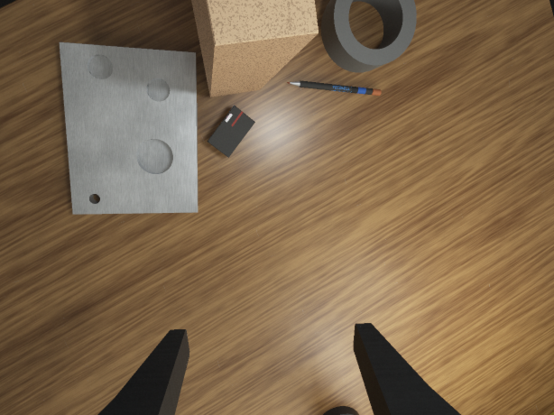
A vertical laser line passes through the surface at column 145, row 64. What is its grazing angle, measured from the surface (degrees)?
90°.
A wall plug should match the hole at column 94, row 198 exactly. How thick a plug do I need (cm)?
1.3 cm.
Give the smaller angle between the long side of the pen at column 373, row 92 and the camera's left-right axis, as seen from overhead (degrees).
4°.
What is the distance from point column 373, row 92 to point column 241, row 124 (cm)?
20.3 cm.
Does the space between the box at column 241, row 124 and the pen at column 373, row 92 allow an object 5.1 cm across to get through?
Yes.
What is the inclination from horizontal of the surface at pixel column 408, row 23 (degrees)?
0°.
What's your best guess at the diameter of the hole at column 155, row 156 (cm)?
4.6 cm.
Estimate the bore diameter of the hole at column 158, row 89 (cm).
2.9 cm.
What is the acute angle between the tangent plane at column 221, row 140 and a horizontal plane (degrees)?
0°.
